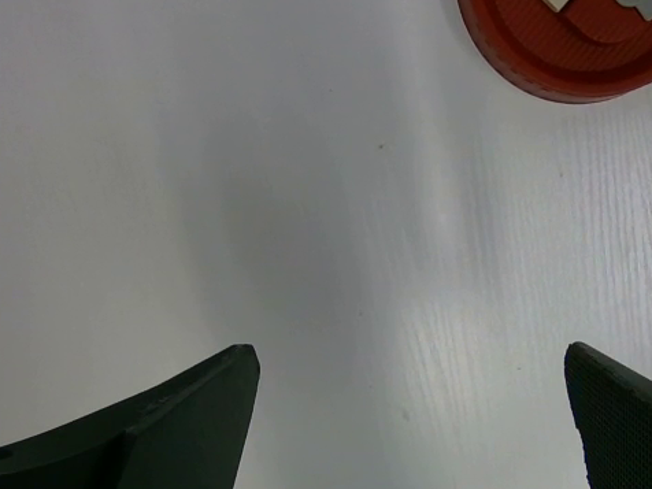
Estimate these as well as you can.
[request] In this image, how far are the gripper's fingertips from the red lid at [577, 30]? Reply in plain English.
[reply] 166 mm, roughly.
